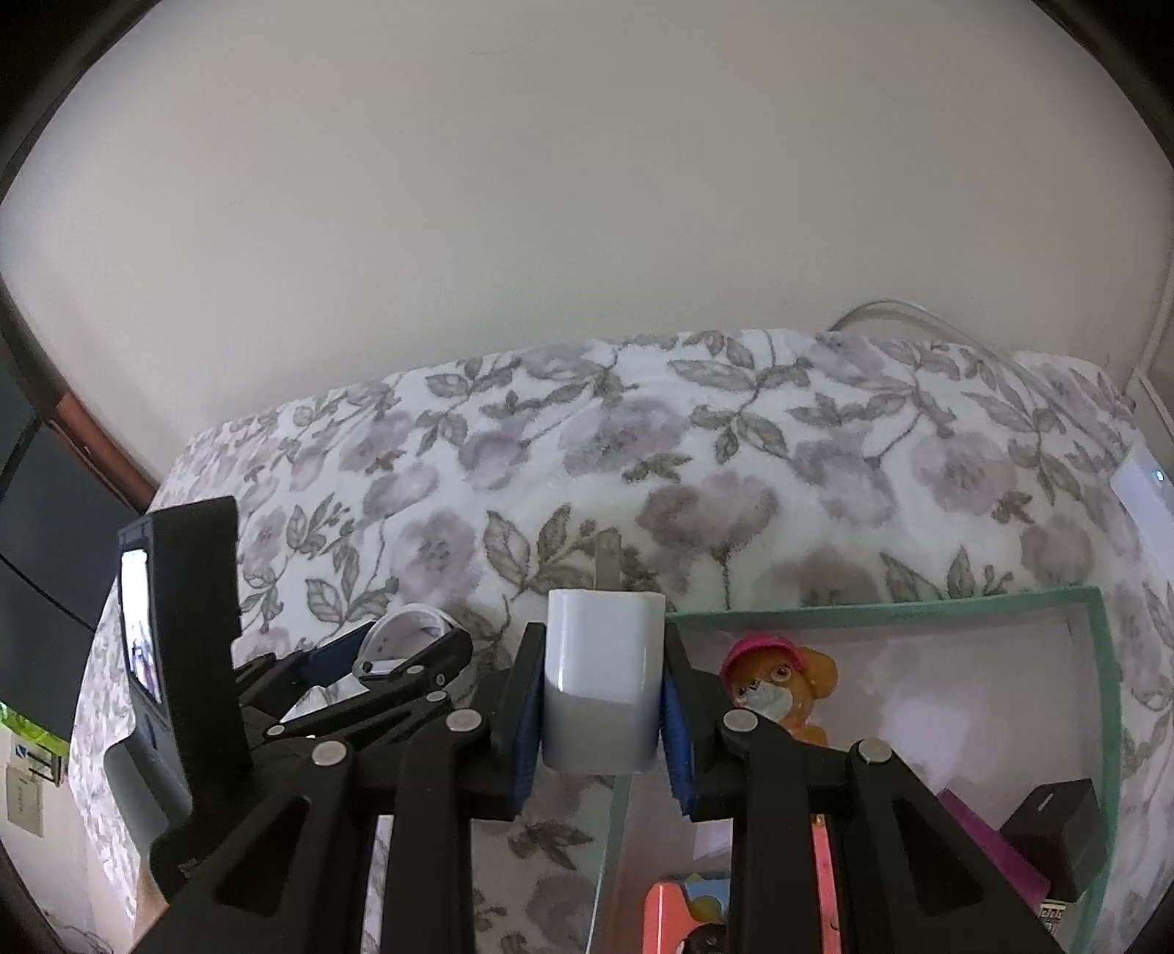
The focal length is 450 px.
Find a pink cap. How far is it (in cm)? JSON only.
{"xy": [759, 643], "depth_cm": 14.7}
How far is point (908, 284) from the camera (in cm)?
25.6
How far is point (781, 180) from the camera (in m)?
0.227
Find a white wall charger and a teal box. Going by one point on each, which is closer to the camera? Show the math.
White wall charger: at (600, 690), depth ~ 9.6 cm
Teal box: at (881, 613), depth ~ 15.0 cm
Compare the depths: 9.6 < 15.0
Closer: white wall charger
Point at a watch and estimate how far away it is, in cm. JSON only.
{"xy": [412, 632], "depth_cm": 22.8}
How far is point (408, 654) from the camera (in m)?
0.227
